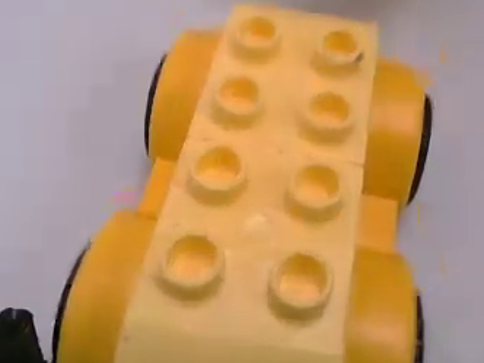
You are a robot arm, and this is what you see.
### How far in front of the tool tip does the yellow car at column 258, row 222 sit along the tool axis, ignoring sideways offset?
about 9 millimetres

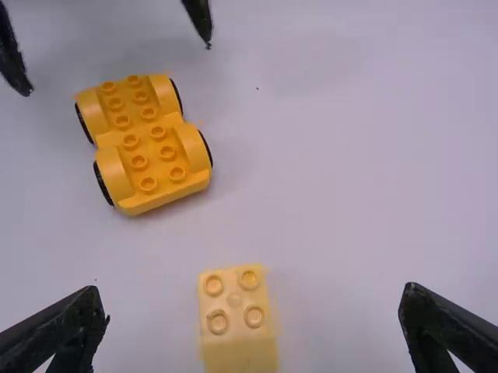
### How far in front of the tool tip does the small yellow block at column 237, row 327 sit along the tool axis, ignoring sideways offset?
about 19 millimetres

